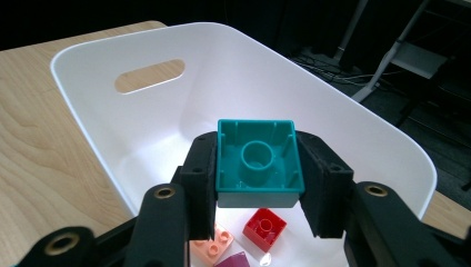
I'm curious how wide the red block at (266,225) is. About 3.2cm, judging by the image.
Depth to the red block at (266,225), please. It's about 24.7cm away.
